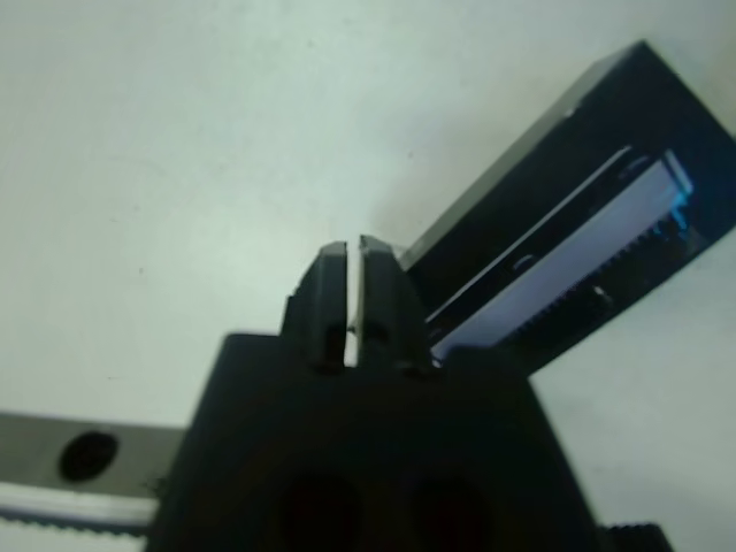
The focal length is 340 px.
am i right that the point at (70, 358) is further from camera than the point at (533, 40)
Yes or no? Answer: Yes.
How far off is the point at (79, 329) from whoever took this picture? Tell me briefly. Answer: I'd estimate 19.6cm.
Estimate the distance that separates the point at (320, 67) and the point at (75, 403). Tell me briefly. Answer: The distance is about 25.2cm.
